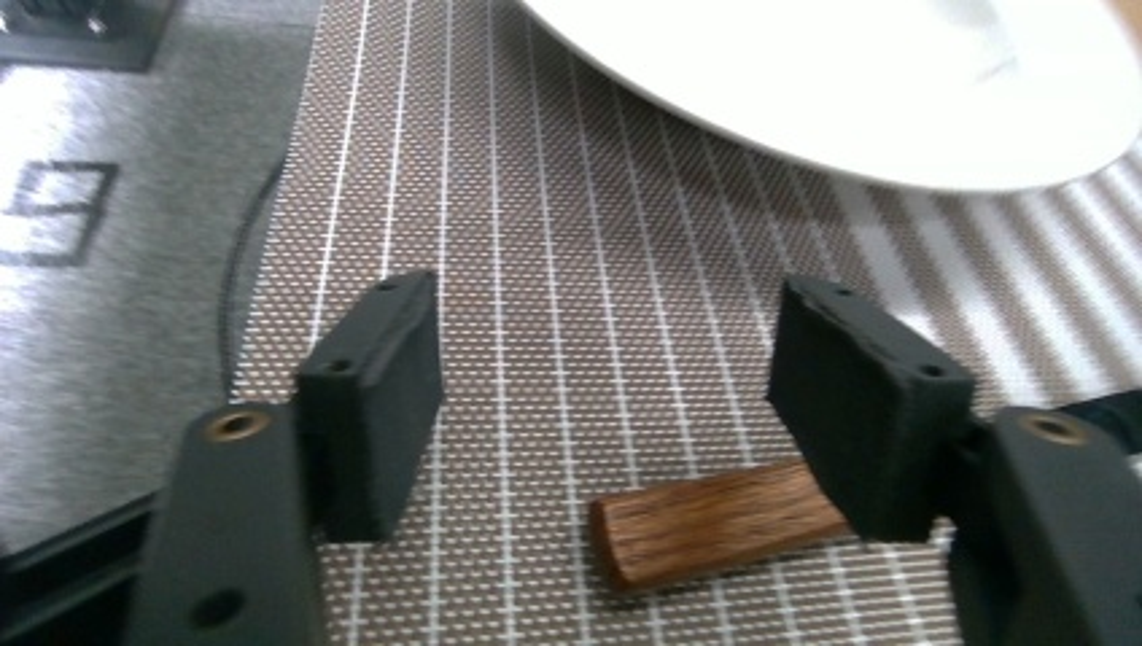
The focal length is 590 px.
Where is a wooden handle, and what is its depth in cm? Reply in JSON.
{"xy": [680, 531], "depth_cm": 10.3}
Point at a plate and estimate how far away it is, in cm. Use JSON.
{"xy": [941, 95], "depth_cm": 19.1}
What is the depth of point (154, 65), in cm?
101.4
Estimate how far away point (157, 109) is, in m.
0.966
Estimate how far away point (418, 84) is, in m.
0.167
